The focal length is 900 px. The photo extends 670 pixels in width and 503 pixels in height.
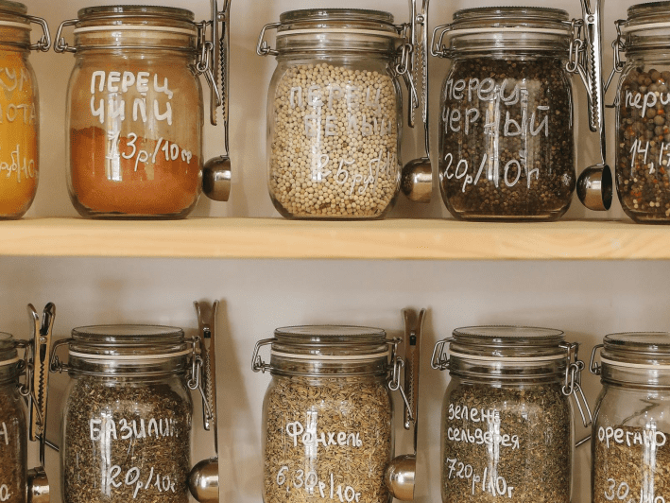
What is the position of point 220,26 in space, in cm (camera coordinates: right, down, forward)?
(-13, -26, 105)

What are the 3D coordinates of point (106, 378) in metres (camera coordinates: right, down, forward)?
(-0.24, 0.13, 0.94)

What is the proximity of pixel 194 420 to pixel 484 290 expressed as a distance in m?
0.38

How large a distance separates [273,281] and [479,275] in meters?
0.25

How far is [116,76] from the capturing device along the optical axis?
2.96ft

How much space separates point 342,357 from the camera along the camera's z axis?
95 centimetres

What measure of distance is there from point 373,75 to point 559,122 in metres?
0.20

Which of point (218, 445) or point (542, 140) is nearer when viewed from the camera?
point (542, 140)

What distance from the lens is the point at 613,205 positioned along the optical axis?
3.57 ft

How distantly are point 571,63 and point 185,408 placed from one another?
1.82ft

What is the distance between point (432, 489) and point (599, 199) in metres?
0.40

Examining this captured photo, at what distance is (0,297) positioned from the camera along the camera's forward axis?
1058 millimetres

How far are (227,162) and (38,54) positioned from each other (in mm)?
280

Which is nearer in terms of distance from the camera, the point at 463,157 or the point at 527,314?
the point at 463,157

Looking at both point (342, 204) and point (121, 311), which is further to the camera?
point (121, 311)

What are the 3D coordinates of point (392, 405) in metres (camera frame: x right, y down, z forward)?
(0.06, 0.17, 1.00)

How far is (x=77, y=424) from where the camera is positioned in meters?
0.94

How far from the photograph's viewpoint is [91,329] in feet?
3.28

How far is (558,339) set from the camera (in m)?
0.98

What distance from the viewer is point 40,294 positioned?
106 cm

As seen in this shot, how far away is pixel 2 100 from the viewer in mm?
876
